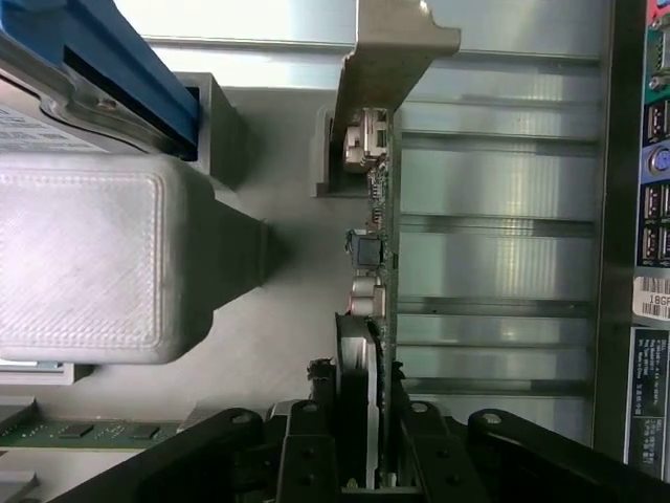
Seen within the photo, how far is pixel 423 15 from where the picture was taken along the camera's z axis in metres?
0.073

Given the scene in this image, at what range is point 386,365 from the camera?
0.400 ft

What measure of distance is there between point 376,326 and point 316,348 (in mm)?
68

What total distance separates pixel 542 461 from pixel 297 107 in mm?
167

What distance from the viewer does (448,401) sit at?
0.202 m

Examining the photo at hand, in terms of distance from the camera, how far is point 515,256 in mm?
200

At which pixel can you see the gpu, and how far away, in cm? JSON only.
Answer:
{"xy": [379, 253], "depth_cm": 13.5}

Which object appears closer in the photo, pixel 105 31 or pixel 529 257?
pixel 105 31

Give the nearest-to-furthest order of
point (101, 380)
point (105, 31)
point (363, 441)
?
point (105, 31) < point (363, 441) < point (101, 380)

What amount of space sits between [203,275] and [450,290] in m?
0.158

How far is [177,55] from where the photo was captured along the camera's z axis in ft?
0.646

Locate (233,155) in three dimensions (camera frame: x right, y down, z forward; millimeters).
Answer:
(-44, -45, 181)

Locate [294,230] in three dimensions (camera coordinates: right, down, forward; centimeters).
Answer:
(-1.8, -1.2, 19.4)

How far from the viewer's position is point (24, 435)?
17.3 centimetres

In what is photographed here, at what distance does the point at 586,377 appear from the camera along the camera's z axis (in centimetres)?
20.1

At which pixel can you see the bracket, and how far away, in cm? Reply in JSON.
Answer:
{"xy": [389, 51], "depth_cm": 7.7}

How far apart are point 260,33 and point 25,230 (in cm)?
17.7

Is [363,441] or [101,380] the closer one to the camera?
[363,441]

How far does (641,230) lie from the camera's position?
0.595ft
